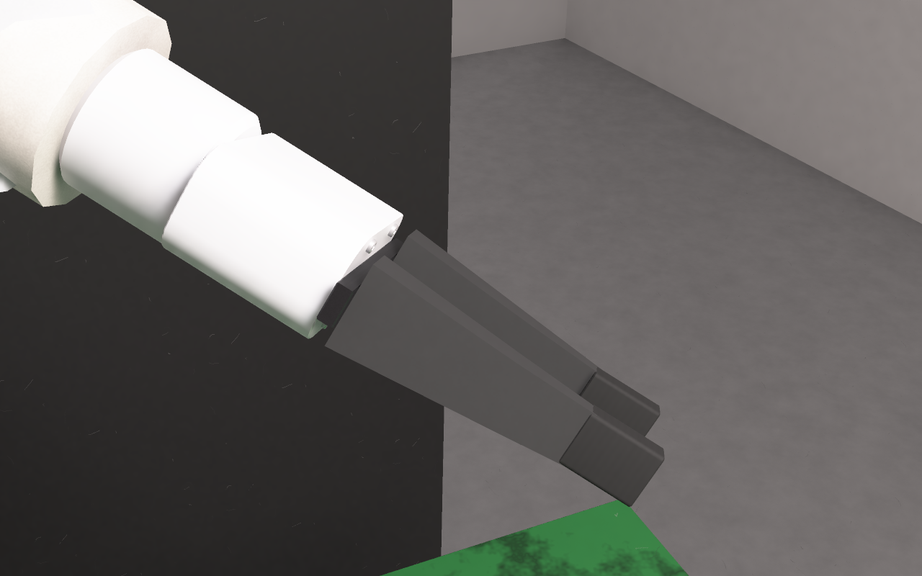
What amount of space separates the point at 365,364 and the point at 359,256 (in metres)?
0.034

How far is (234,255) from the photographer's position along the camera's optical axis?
13.40 inches

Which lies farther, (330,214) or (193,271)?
(193,271)

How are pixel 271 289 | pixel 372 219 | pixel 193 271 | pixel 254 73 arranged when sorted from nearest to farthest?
1. pixel 271 289
2. pixel 372 219
3. pixel 254 73
4. pixel 193 271

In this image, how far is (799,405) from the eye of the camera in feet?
6.923

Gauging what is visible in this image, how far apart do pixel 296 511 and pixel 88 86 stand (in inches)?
32.87

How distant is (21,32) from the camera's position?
13.40 inches

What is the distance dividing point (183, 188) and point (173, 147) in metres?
0.013

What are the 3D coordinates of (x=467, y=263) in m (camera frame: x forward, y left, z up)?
(2.543, -0.014, 0.057)

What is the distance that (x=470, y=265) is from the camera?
253.5 centimetres

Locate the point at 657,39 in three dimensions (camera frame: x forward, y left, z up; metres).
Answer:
(3.489, -0.622, 0.788)

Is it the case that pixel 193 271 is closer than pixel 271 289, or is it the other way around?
pixel 271 289

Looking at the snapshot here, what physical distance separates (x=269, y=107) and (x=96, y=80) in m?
0.557

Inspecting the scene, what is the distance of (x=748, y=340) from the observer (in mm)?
2297

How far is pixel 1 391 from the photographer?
924 mm

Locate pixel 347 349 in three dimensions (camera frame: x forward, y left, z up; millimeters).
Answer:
(344, 35, -19)

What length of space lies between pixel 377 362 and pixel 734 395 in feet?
6.168

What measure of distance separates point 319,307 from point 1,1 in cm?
13.4

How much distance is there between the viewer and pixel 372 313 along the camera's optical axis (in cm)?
34.0

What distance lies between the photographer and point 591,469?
348 mm

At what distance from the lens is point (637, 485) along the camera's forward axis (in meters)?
0.347

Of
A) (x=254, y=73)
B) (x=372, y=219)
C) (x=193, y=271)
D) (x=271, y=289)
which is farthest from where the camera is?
(x=193, y=271)
